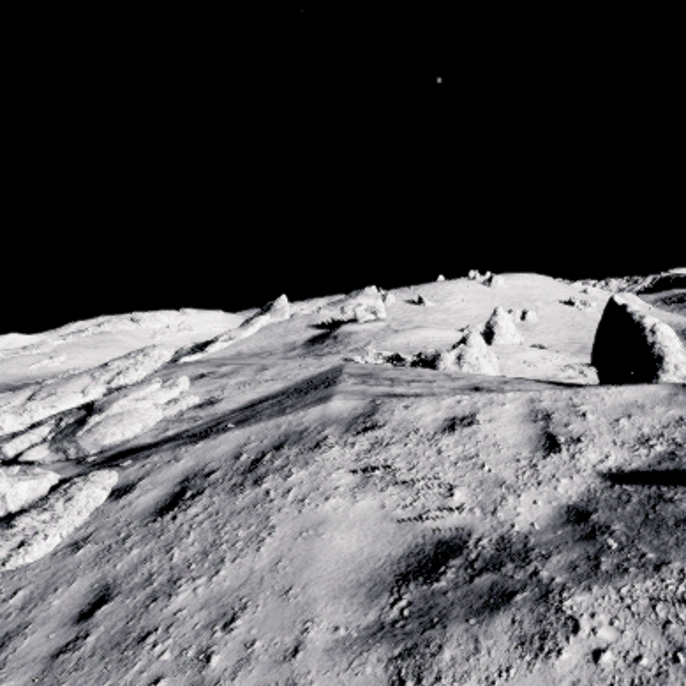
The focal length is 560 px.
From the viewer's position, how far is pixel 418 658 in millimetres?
3633

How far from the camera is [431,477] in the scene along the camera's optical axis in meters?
5.74

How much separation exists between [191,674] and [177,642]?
0.37 meters

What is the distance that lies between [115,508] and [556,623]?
16.2 feet

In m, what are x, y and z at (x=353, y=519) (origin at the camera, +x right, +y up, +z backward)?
(0.11, -1.52, -5.18)

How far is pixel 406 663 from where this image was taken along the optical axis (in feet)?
11.9

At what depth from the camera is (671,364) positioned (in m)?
10.8

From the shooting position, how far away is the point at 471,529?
4.92 metres

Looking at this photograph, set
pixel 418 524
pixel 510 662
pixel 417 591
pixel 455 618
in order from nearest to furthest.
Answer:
pixel 510 662 < pixel 455 618 < pixel 417 591 < pixel 418 524

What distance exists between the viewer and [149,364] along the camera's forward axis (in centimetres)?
1245

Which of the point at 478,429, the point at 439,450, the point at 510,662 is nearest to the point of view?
the point at 510,662

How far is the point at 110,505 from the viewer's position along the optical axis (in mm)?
6835

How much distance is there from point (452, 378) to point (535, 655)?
8.70 m

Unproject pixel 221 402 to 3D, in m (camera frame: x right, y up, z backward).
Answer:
(-2.28, -1.09, -11.08)

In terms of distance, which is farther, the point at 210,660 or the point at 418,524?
the point at 418,524

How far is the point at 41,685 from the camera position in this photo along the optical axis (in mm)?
4441

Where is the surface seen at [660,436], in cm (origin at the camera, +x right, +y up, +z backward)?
(347, -99, -617)

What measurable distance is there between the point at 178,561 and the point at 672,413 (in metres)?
5.60

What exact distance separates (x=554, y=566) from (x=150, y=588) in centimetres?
327

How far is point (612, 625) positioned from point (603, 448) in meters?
2.85

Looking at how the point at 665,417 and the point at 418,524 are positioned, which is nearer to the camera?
the point at 418,524

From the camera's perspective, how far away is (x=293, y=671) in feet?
12.5

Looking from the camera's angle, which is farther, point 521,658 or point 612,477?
point 612,477
